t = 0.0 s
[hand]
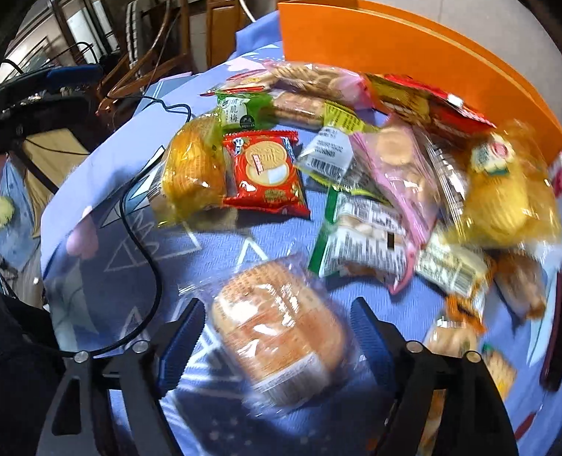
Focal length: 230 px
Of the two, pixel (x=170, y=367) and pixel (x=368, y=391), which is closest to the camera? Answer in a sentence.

It's pixel (x=170, y=367).

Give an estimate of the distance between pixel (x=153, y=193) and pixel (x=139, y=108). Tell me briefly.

roughly 722 millimetres

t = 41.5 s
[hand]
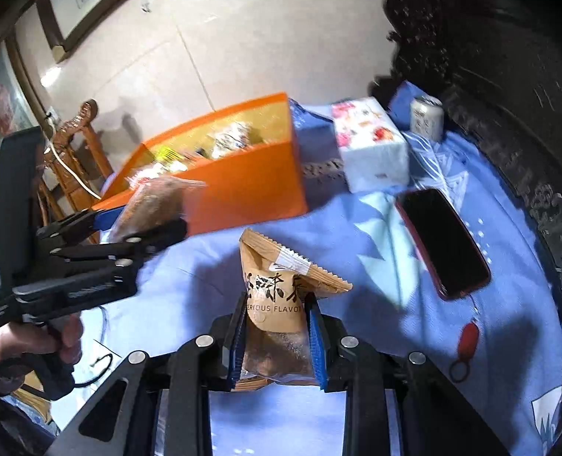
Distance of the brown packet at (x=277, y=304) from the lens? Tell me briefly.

102 millimetres, roughly.

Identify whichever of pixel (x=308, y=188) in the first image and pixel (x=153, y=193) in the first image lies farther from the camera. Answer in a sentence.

I'd go with pixel (x=308, y=188) in the first image.

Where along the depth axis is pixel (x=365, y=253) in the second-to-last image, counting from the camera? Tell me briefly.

Depth: 125 millimetres.

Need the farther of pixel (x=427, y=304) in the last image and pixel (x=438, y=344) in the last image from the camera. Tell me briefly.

Probably pixel (x=427, y=304) in the last image.

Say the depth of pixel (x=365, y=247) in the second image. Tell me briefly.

About 244 millimetres.

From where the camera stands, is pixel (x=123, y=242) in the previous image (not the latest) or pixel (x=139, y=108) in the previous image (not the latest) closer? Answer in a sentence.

Pixel (x=123, y=242) in the previous image (not the latest) sits closer.

